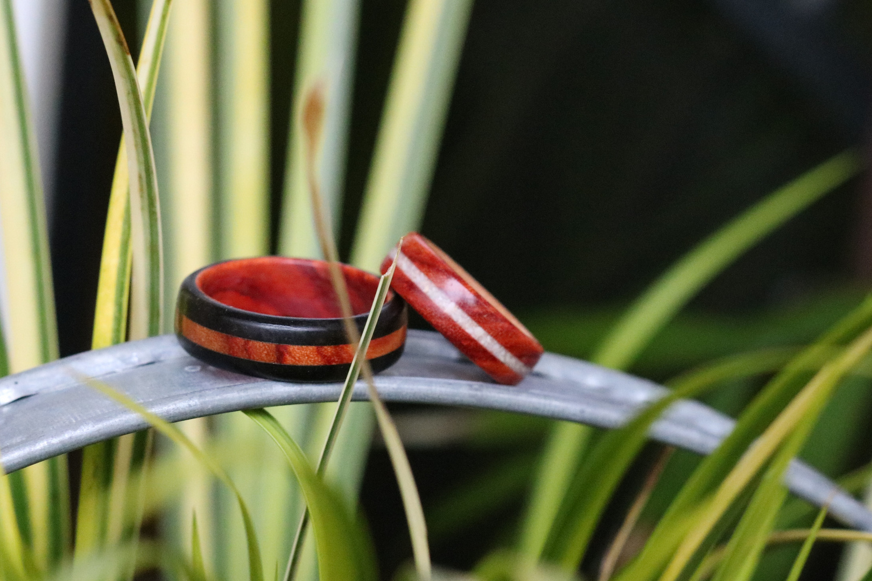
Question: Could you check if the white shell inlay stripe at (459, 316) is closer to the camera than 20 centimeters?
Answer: yes

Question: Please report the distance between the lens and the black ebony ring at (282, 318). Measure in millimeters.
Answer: around 93 millimeters

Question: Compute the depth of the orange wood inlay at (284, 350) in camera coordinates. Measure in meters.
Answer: around 0.093 meters

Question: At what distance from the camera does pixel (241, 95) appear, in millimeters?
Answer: around 138 millimeters

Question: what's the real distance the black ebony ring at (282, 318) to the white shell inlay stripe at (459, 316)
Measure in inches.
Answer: around 0.8 inches

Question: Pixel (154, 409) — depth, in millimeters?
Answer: around 90 millimeters

